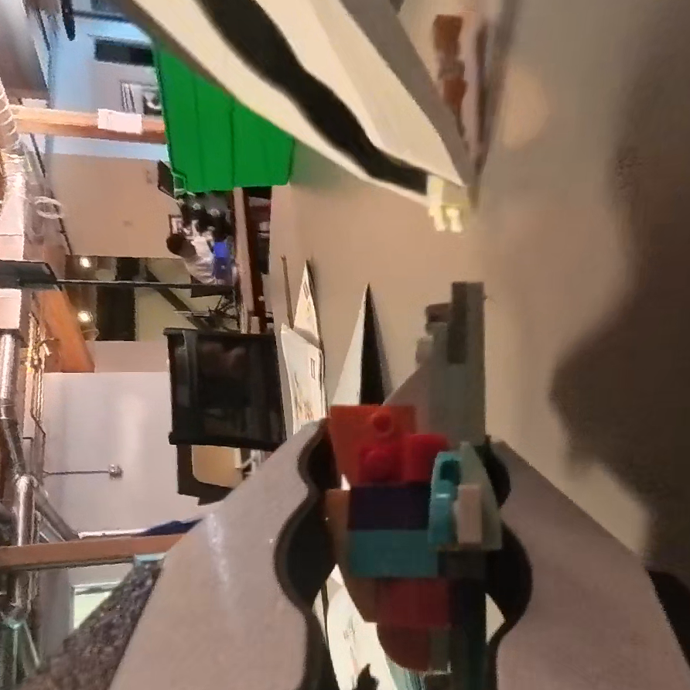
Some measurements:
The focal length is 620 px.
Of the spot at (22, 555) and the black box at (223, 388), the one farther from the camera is the spot at (22, 555).
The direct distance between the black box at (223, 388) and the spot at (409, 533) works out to 226cm.
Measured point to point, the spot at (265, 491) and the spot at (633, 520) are 7cm apart.
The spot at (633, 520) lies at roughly 11cm from the camera.
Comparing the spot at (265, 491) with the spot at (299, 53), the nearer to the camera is the spot at (265, 491).
